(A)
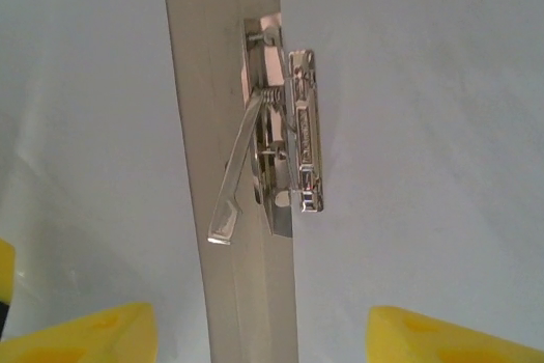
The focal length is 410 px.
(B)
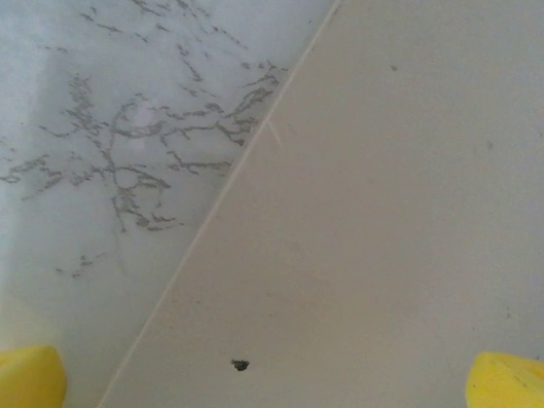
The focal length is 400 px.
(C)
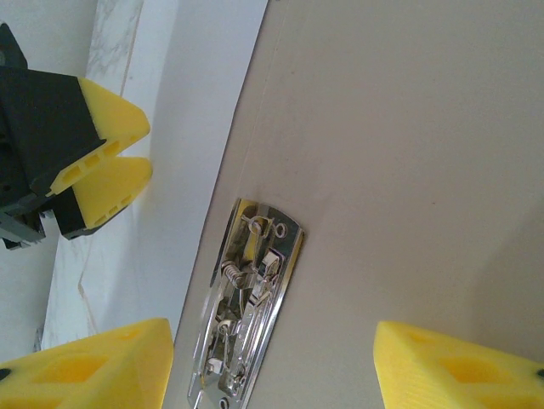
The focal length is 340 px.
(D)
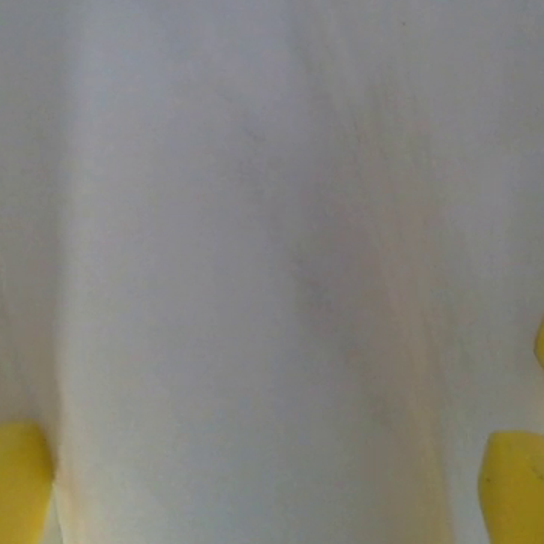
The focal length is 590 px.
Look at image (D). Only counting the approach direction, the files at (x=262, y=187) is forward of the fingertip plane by 1.5 inches.
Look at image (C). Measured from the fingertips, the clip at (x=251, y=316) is 2.1 inches away.
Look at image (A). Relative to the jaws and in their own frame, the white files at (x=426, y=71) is 2.5 inches right, 1.6 inches up and 3.5 inches forward.
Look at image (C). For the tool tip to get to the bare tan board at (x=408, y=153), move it 1.6 inches right, 1.8 inches up and 1.1 inches forward.
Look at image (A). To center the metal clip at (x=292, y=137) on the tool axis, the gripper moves 0.5 inches right and 0.3 inches up.
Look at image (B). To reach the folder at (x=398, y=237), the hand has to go right.
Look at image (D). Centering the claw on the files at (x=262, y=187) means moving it 0.0 inches left and 1.3 inches up.
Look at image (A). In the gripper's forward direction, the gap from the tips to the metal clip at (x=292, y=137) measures 3.9 inches.
